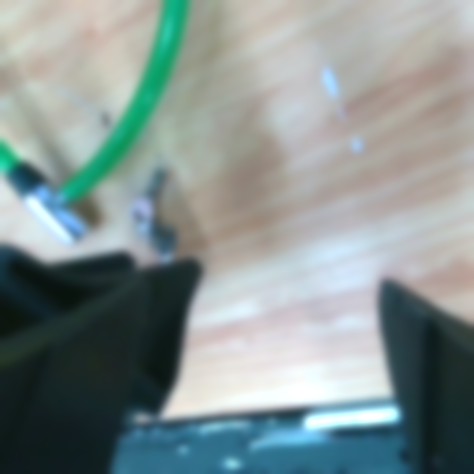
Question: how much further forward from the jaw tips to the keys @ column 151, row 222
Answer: 9.7 centimeters.

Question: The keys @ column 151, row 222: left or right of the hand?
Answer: Left.

